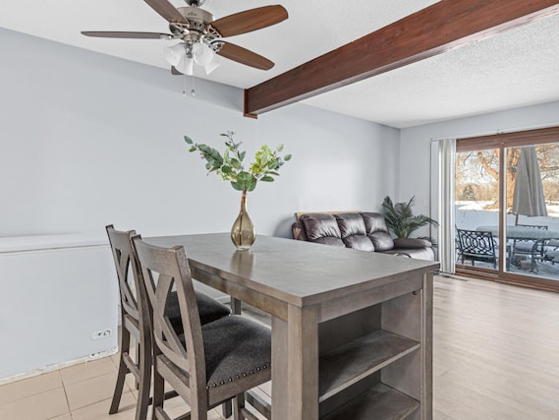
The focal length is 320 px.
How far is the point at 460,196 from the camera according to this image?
17.2ft

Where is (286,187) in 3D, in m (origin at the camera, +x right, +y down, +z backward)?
(0.09, -0.30, -4.33)

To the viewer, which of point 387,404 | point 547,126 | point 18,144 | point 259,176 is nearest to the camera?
point 387,404

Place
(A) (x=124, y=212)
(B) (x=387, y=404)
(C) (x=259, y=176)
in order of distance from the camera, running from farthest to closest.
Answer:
(A) (x=124, y=212), (C) (x=259, y=176), (B) (x=387, y=404)

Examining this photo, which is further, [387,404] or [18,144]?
[18,144]

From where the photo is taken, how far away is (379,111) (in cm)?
474

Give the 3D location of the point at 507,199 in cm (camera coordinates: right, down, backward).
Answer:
(335, -16, -471)

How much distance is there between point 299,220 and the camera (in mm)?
4274

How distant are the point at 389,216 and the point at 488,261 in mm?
1613

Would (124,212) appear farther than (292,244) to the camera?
Yes

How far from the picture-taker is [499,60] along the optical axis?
2938 mm

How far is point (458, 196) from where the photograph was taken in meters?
5.27

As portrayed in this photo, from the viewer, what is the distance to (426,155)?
5476 millimetres

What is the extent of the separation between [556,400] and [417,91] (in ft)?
10.4

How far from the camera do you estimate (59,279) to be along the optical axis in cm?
229

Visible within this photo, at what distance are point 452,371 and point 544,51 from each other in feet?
9.04

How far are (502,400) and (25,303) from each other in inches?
120

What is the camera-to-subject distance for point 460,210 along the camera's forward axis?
5255 millimetres

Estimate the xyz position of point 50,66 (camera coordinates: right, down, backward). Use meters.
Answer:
(-1.91, -1.20, -2.73)

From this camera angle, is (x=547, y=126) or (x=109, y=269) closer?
(x=109, y=269)

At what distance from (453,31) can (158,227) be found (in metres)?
2.95

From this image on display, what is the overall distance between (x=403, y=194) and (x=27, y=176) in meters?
5.34

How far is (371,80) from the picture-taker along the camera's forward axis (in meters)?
3.47
